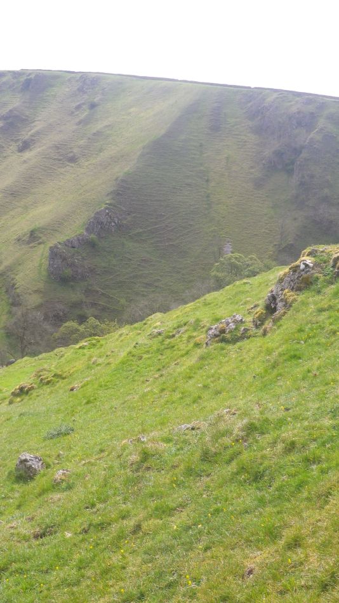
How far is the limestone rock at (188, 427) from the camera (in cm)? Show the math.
Edges: (176, 429), (204, 425)
Physical size ≈ 38.1 cm
Apparent size = √((204 − 176)² + (429 − 425)²) = 28 px
Focal length ≈ 670 px
Depth = focal length × physical size / apparent size = 670 × 38.1 / 28 = 911.7 cm
